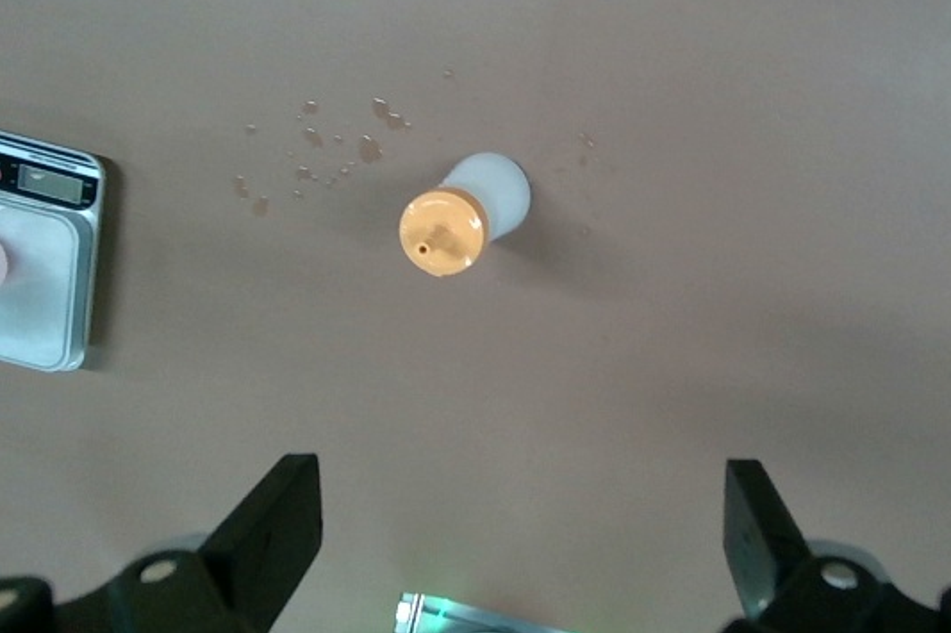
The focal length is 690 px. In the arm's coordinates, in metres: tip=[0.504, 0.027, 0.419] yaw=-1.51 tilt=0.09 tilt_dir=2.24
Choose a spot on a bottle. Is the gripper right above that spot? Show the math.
Bottle: at (480, 202)
Spot straight below the gripper: (595, 207)
Gap right in the picture ≈ -0.070 m
Gap up in the picture ≈ 0.023 m
Picture right, in the arm's axes = (cos(yaw), sin(yaw)) = (cos(-1.51), sin(-1.51)) = (0.061, -0.998)
Picture up, in the arm's axes = (-sin(yaw), cos(yaw)) = (0.998, 0.061)
Move = gap right × picture right + gap up × picture up = -0.070 × (0.061, -0.998) + 0.023 × (0.998, 0.061) = (0.019, 0.071) m
Goal = tip + move = (0.504, 0.027) + (0.019, 0.071) = (0.523, 0.098) m
Distance to move = √(0.019² + 0.071²) = 0.073 m
Lined up (within 0.02 m)? 0.073 ≥ 0.02, so no
